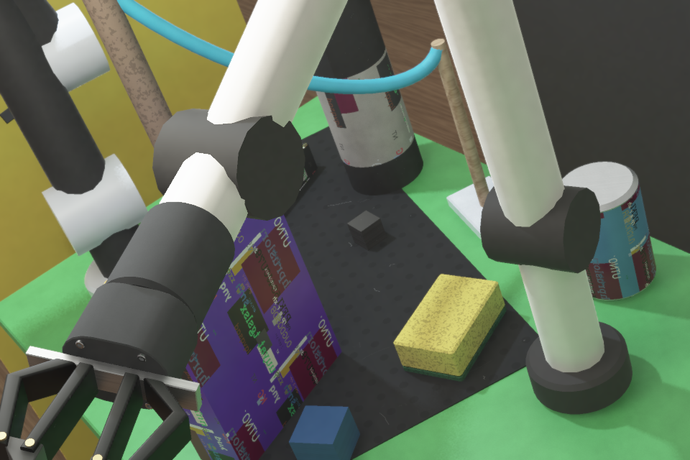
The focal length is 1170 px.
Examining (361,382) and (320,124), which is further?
(320,124)

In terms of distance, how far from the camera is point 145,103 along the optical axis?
1.033 metres

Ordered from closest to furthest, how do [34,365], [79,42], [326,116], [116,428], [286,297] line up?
[116,428] → [34,365] → [286,297] → [79,42] → [326,116]

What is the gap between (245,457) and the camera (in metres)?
1.039

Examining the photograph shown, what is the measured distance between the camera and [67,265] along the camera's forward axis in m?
1.425

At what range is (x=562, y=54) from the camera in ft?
5.325

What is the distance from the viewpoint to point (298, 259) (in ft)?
3.497

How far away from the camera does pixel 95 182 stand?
1240 mm

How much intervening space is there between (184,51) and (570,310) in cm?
87.5

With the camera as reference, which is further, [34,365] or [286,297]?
[286,297]

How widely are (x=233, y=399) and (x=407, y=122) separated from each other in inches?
16.98

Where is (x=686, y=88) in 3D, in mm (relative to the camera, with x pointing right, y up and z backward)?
(422, 175, -1453)

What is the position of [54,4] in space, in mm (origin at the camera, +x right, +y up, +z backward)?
(-375, 291, -1516)

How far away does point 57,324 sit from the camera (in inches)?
52.37

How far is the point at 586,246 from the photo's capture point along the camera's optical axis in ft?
2.965

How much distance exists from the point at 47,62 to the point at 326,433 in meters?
0.491

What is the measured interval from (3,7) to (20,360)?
25.76 inches
